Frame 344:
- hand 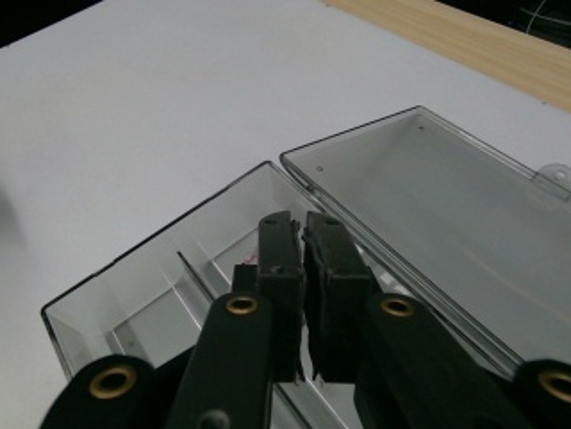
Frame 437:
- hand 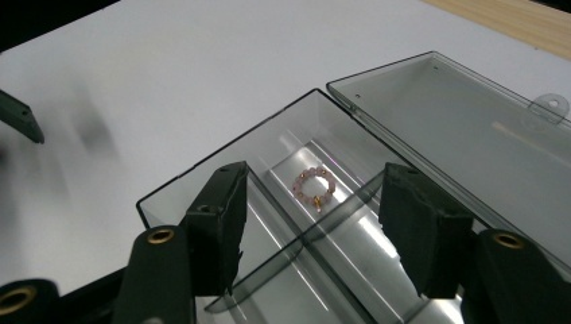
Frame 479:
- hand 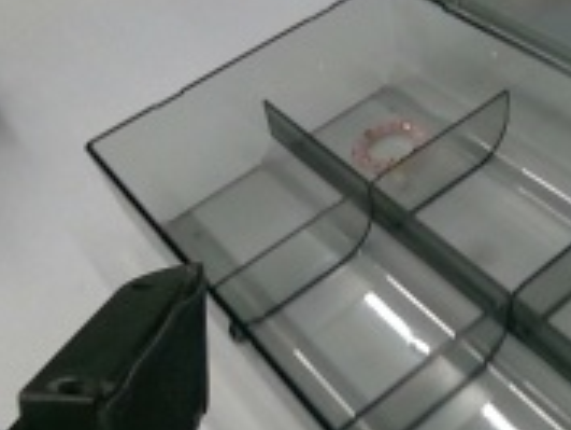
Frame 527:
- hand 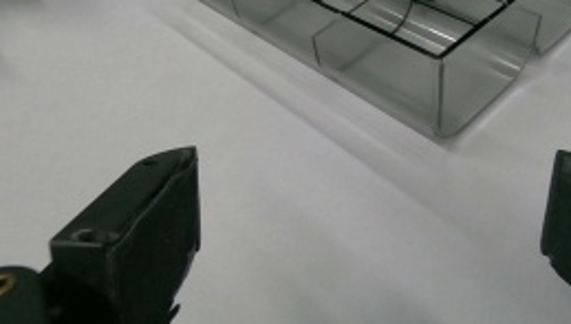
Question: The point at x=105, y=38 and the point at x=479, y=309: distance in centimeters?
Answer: 23.4 centimetres

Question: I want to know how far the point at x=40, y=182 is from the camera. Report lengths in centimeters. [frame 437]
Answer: 23.5 centimetres

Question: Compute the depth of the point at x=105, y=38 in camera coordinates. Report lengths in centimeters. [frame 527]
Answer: 27.0 centimetres

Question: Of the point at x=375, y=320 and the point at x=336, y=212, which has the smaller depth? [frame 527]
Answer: the point at x=375, y=320

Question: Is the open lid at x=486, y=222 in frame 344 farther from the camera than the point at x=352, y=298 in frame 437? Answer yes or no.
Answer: yes

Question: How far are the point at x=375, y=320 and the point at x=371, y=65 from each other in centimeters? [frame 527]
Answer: 8.6 centimetres

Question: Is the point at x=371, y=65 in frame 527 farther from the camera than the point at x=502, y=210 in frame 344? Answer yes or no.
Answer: no

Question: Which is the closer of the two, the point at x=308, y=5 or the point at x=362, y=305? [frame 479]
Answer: the point at x=362, y=305

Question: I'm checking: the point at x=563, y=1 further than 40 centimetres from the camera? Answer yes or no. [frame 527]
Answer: no

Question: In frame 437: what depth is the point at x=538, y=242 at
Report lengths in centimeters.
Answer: 15.6 centimetres

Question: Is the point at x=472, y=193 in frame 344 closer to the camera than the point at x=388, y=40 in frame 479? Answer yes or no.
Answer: yes

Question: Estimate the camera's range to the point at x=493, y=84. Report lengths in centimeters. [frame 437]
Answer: 21.6 centimetres

